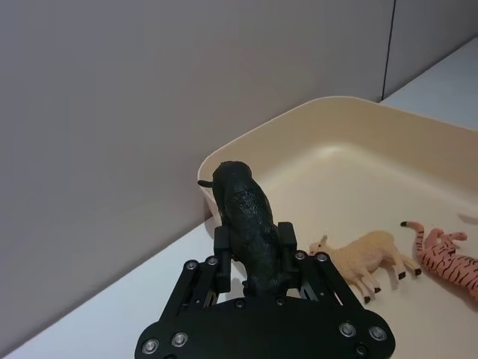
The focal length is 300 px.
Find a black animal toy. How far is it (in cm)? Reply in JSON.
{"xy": [245, 212], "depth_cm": 16.6}
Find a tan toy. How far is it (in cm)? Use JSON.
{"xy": [370, 253], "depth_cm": 26.5}
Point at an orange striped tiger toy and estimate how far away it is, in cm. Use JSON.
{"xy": [448, 253], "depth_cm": 25.5}
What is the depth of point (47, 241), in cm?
25.9
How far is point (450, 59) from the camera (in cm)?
65.4
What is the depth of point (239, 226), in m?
0.164
